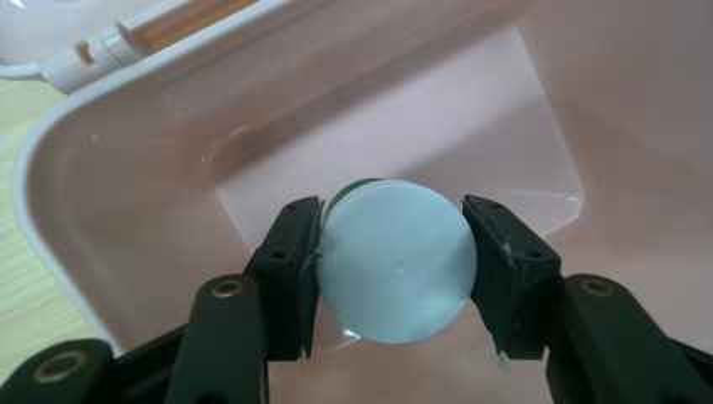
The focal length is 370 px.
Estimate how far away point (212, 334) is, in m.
0.057
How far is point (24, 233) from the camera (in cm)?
8.7
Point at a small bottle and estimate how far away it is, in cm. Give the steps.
Pixel: (396, 260)
Endpoints: (396, 180), (396, 342)
Span in the image = 342 − 180 = 162 px
Actual span ≈ 4.0 cm
Depth = focal length × actual span ÷ span in the image = 370 × 4.0 ÷ 162 = 9.1 cm
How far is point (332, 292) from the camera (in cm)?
9.0
